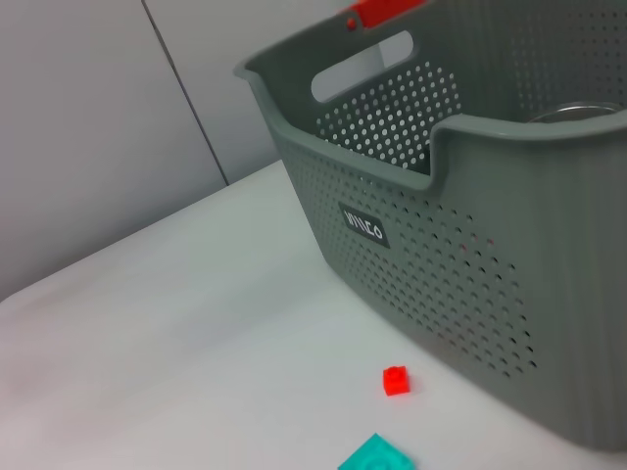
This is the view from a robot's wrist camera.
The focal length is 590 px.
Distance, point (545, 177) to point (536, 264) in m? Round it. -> 0.05 metres
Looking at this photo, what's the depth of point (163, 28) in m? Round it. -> 0.72 metres
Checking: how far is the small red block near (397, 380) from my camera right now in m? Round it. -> 0.39 metres
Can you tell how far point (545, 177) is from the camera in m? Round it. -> 0.22 metres
